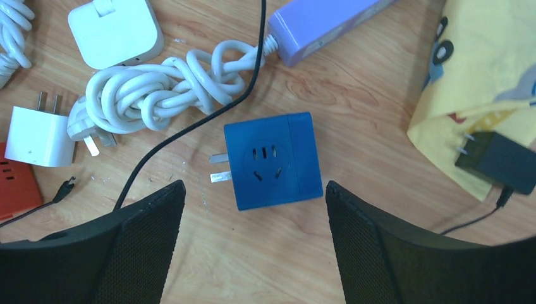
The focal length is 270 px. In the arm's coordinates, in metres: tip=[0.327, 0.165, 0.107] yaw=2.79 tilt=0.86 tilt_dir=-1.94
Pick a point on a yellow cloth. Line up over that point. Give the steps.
Yellow cloth: at (481, 76)
Going straight down, the gripper lands at: (256, 179)
Gap right in the picture ≈ 0.164 m
Gap up in the picture ≈ 0.074 m
Picture right, in the arm's axes = (cos(yaw), sin(yaw)) = (cos(2.79), sin(2.79)) = (-0.939, 0.344)
Picture up, in the arm's axes = (-sin(yaw), cos(yaw)) = (-0.344, -0.939)
Move = gap right · picture right + gap up · picture up = 0.164 · (-0.939, 0.344) + 0.074 · (-0.344, -0.939) = (-0.179, -0.013) m
Goal = tip + move = (0.327, 0.165) + (-0.179, -0.013) = (0.148, 0.152) m
Length of the move = √((-0.179)² + (-0.013)²) = 0.179 m
Already lined up (within 0.02 m)? 0.179 ≥ 0.02, so no
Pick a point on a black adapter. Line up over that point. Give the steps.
Black adapter: at (495, 161)
Going straight down, the gripper lands at: (256, 179)
Gap right in the picture ≈ 0.188 m
Gap up in the picture ≈ 0.010 m
Picture right, in the arm's axes = (cos(yaw), sin(yaw)) = (cos(2.79), sin(2.79)) = (-0.939, 0.344)
Picture up, in the arm's axes = (-sin(yaw), cos(yaw)) = (-0.344, -0.939)
Move = gap right · picture right + gap up · picture up = 0.188 · (-0.939, 0.344) + 0.010 · (-0.344, -0.939) = (-0.180, 0.055) m
Goal = tip + move = (0.327, 0.165) + (-0.180, 0.055) = (0.147, 0.220) m
Length of the move = √((-0.180)² + 0.055²) = 0.188 m
Already lined up (within 0.02 m)? 0.188 ≥ 0.02, so no
